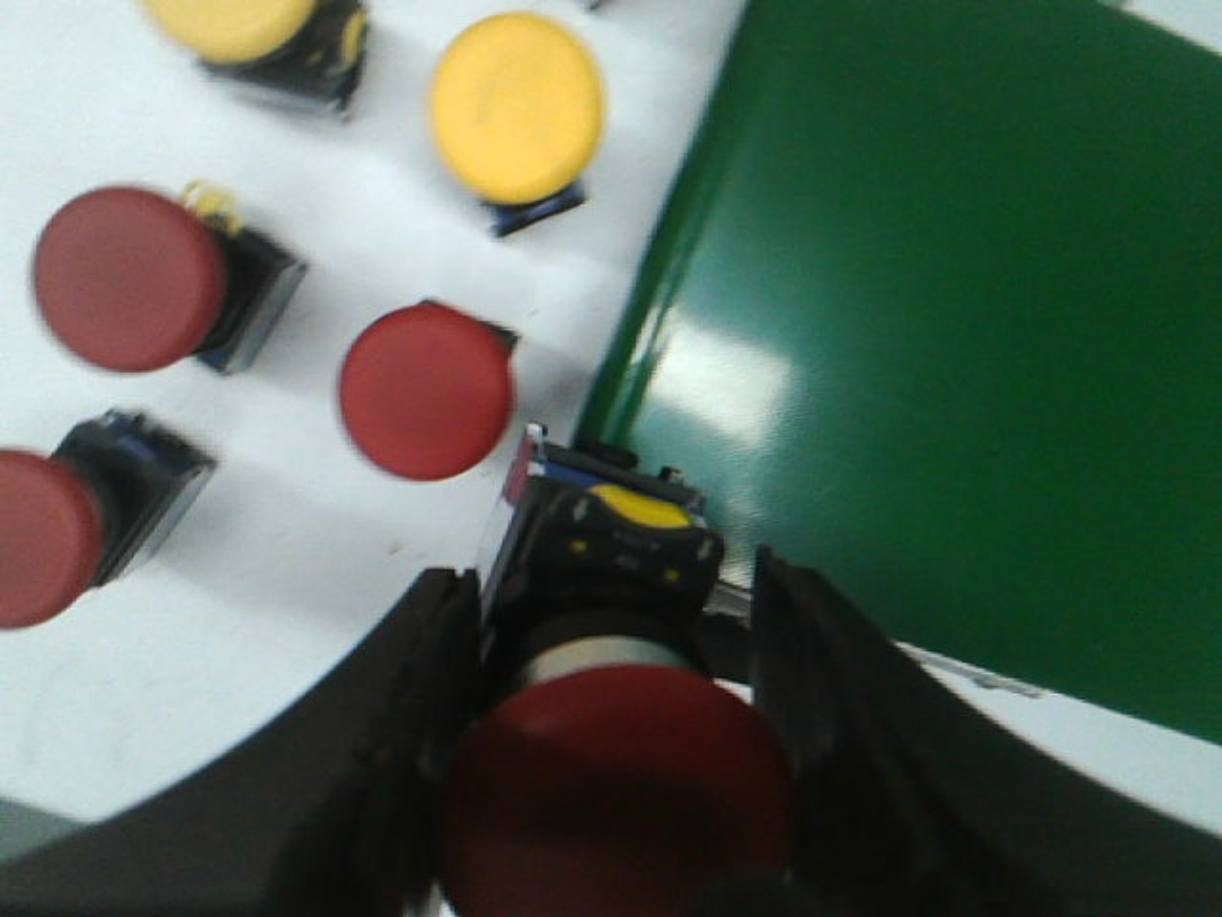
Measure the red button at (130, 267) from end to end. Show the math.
Actual span ≈ 3.8 cm
Endpoints: (130, 188), (130, 369)
Span in pixels = 369 − 188 = 181 px
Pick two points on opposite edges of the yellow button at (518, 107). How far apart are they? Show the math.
Actual span ≈ 3.6 cm
Endpoints: (432, 107), (602, 107)
Span in pixels = 602 − 432 = 170 px
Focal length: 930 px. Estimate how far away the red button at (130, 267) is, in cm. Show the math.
Depth = focal length × actual span ÷ span in pixels = 930 × 3.8 ÷ 181 = 19.5 cm
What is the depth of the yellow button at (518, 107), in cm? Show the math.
Depth = focal length × actual span ÷ span in pixels = 930 × 3.6 ÷ 170 = 19.7 cm
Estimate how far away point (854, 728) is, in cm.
8.9
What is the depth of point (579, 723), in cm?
9.5
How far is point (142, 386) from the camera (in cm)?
27.1
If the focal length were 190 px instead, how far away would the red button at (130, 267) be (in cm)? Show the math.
Depth = focal length × actual span ÷ span in pixels = 190 × 3.8 ÷ 181 = 4.0 cm
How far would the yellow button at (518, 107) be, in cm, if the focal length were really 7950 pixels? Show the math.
Depth = focal length × actual span ÷ span in pixels = 7950 × 3.6 ÷ 170 = 168.4 cm
